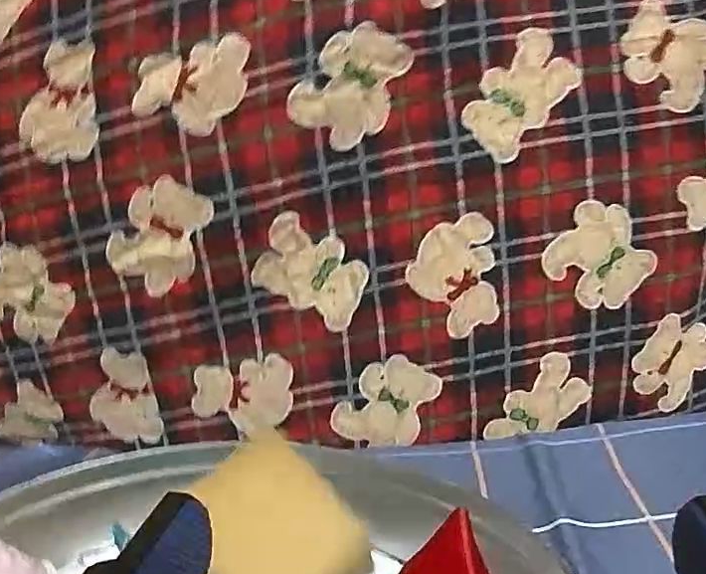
How far is the surface at (389, 458) located from the surface at (519, 229)? I need it in centimetres. Answer in JSON.
Answer: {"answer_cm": 17.4}
how far away is the surface at (473, 485) from the surface at (703, 265)
I need it in centimetres. Answer in JSON.
Answer: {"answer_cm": 21.5}
Please compute the straight-line distance between the surface at (624, 204) and the surface at (50, 78). I need it in centimetres. Answer in JSON.
Answer: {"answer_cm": 37.9}
How far is the surface at (473, 485) from where the picture was taken? I need it in centimetres. Answer in JSON.
Answer: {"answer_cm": 34.9}
Does the gap between the lens and the surface at (519, 229) exceed 60cm? Answer in JSON.
Answer: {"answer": false}
depth from camera for the surface at (389, 458)
I need it in centimetres. Answer in JSON.
Answer: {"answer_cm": 39.9}
Tell me the distance from the viewpoint to the surface at (50, 78). I need it in centimetres. Answer in JSON.
Answer: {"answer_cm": 34.3}
